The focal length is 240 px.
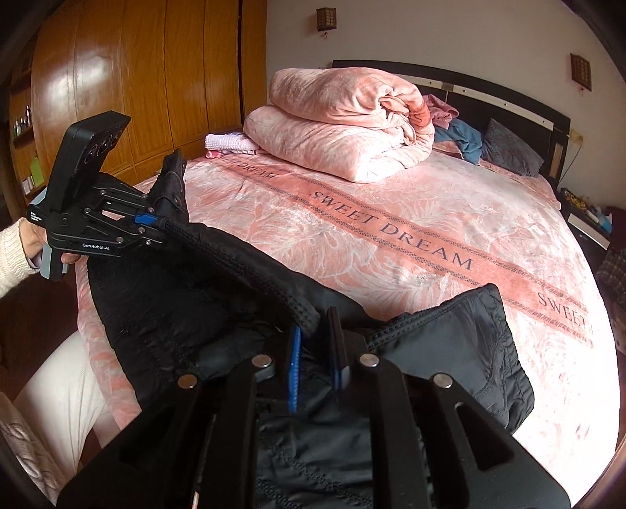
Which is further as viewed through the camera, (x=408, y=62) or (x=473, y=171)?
(x=408, y=62)

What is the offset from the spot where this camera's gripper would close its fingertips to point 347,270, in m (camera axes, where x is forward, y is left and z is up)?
(0.257, -0.052, 0.014)

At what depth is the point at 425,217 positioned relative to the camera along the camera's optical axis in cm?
53.1

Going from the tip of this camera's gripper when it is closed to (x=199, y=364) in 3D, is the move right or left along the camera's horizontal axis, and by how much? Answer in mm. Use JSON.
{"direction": "left", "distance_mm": 136}

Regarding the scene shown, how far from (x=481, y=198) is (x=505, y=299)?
0.490 m

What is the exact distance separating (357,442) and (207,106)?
2408mm

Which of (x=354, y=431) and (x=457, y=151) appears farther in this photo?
(x=457, y=151)

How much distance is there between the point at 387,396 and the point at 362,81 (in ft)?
2.443

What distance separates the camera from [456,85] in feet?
3.672

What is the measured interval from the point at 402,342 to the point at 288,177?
630 mm

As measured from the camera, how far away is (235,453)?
4.1 centimetres

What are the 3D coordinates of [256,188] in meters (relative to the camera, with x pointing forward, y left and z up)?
(0.631, 0.159, 0.187)

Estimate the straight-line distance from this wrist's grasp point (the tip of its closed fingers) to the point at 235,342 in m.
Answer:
0.174

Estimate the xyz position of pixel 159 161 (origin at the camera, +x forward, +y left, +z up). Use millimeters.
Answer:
(1610, 1311, 805)

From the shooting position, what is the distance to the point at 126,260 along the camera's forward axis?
0.346 meters

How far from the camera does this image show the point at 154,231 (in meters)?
0.201

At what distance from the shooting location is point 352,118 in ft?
2.080

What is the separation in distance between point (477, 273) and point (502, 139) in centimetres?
129.4

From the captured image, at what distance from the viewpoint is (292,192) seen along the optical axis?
60.7 cm

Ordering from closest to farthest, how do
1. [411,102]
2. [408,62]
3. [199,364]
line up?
[199,364] → [411,102] → [408,62]

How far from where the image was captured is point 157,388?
0.202 metres

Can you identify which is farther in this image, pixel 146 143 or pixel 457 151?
pixel 146 143

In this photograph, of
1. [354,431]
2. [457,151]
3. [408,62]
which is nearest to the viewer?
[354,431]

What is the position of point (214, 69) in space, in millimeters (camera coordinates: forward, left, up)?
(1540, 910, 1696)

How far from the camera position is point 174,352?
249 millimetres

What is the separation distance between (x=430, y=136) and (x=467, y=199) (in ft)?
1.174

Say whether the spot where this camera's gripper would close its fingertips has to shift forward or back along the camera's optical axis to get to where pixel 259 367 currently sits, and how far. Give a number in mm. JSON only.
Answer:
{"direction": "back", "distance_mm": 52}
